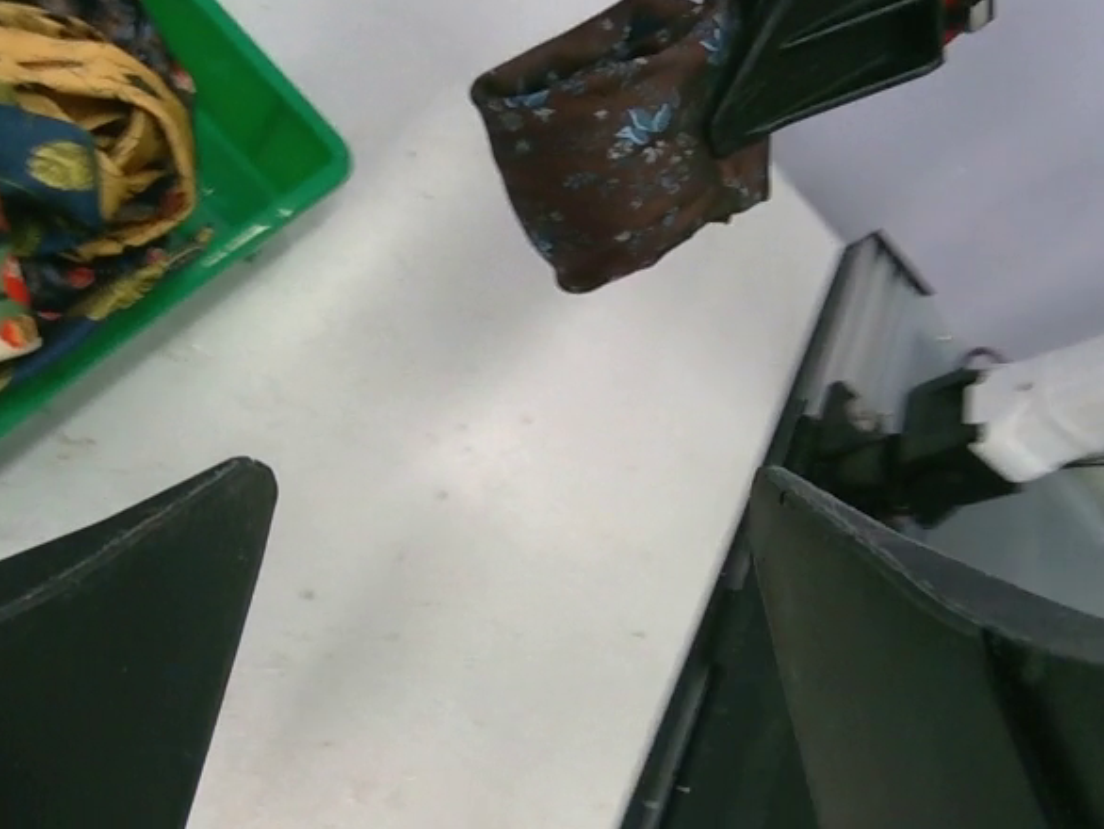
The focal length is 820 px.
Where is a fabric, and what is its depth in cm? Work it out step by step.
Pixel: (596, 102)
Edge pixels: (511, 200), (716, 87)
Size in pixels = √((716 − 511)² + (200 − 87)²) = 234 px
Actual size ≈ 6.8 cm
Distance from the camera = focal length × actual size ÷ size in pixels = 820 × 6.8 ÷ 234 = 23.8 cm
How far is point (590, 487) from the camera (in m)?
0.52
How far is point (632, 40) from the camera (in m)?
0.25
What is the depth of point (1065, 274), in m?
0.76
